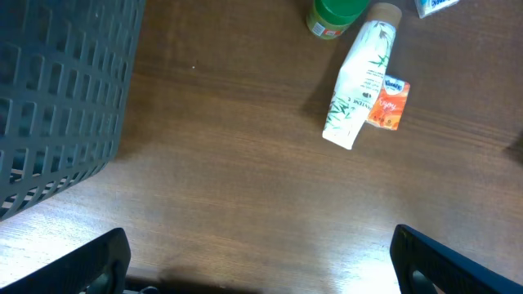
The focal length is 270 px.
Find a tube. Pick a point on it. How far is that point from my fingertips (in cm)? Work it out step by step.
Where the fingertips would meet: at (260, 241), depth ≈ 9.5 cm
Tube: at (362, 72), depth ≈ 39.0 cm
Forward = object depth − fingertip depth = 39.0 − 9.5 = 29.5 cm
Right of the fingertips ≈ 14.8 cm
Down from the fingertips ≈ -14.5 cm
Distance = √(forward² + right² + down²) = √(29.5² + 14.8² + (-14.5)²) = 36.0 cm
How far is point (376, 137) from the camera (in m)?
0.429
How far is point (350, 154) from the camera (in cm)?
42.8
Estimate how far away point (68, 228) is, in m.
0.413
